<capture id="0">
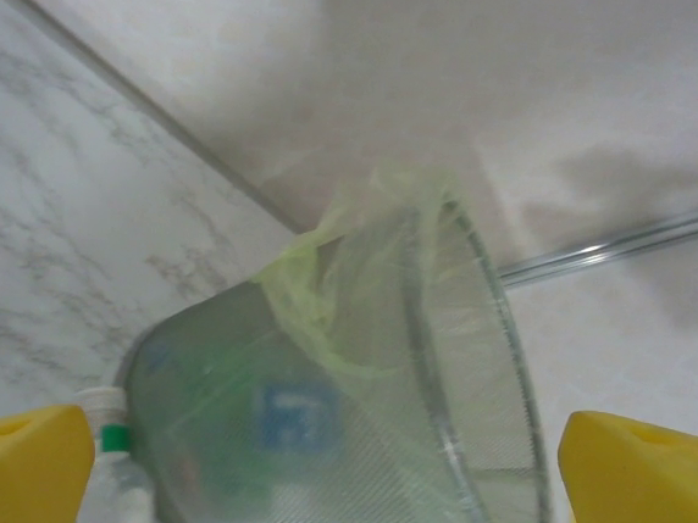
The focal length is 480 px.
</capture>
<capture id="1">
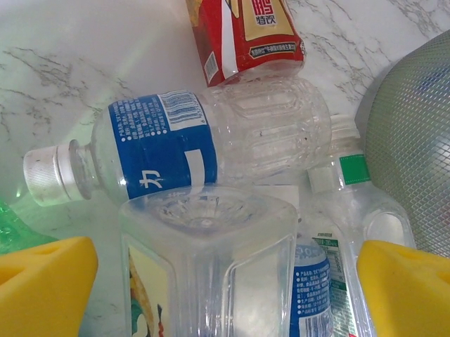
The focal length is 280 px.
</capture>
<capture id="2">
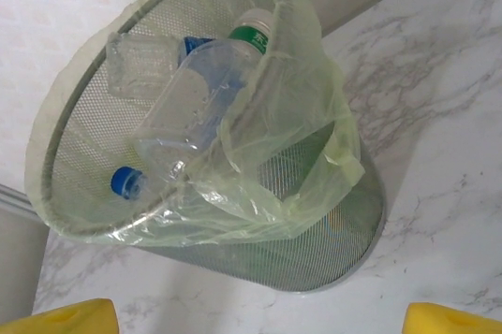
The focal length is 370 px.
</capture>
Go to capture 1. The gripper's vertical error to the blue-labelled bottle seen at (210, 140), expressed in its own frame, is 1.7 centimeters up.
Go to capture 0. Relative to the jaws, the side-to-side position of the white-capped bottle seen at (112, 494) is 14.3 centimeters left.
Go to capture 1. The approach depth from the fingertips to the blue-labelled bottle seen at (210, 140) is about 5.7 centimeters.
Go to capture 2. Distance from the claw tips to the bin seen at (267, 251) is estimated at 21.8 centimeters.
